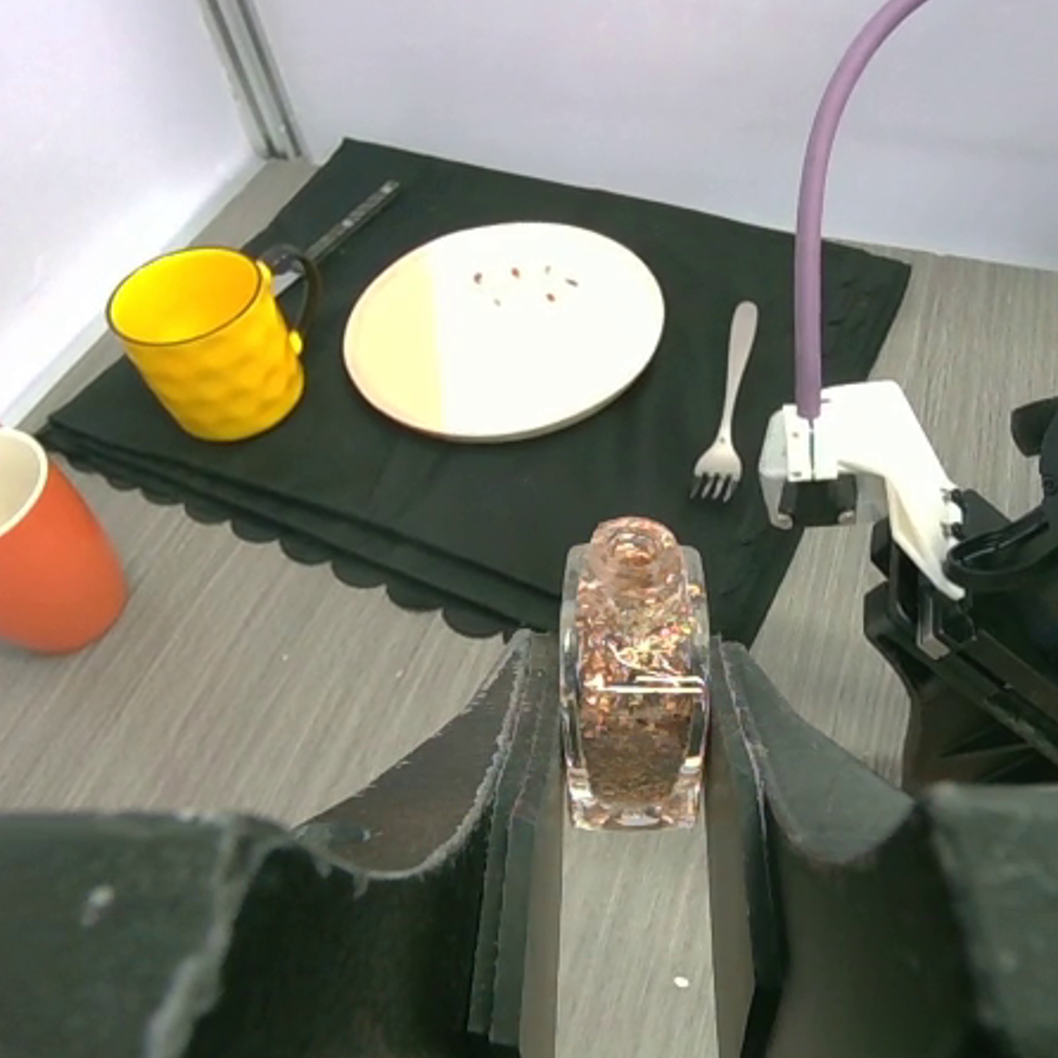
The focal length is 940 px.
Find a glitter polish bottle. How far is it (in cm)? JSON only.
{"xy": [636, 594], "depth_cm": 12.4}
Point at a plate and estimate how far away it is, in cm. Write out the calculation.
Location: (499, 333)
Opposite edges: (347, 332), (660, 332)
Span in the image = 660 − 347 = 313 px
Real span ≈ 20.8 cm
Distance = focal length × real span / span in the image = 940 × 20.8 / 313 = 62.5 cm
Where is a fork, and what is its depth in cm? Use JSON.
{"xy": [715, 480], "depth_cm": 53.2}
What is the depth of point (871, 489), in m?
0.290
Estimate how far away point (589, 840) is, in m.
0.422
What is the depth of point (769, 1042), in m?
0.075
